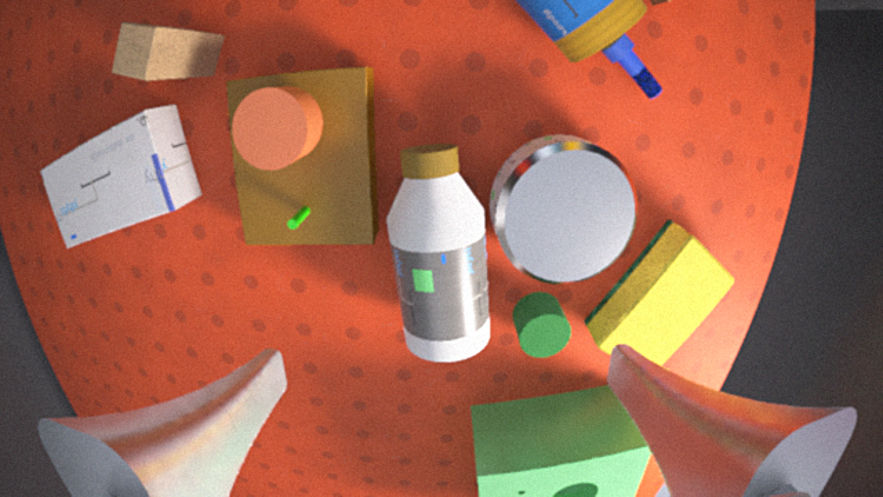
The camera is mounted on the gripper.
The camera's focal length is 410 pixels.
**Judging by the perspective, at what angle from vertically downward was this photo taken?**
approx. 23 deg

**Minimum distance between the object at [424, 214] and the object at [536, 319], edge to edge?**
approx. 20 millimetres

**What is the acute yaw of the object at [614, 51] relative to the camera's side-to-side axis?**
approx. 42 deg

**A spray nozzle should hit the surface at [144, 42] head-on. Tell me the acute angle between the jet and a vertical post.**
approx. 1 deg

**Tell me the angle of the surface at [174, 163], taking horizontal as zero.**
approx. 90 deg

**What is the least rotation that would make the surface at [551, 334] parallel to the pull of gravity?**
approx. 90 deg

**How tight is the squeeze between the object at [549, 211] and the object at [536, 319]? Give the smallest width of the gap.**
approx. 22 millimetres

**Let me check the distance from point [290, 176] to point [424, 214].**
approx. 81 millimetres

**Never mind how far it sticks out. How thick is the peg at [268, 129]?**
approx. 41 millimetres

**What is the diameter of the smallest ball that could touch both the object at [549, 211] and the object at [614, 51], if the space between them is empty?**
approx. 45 millimetres

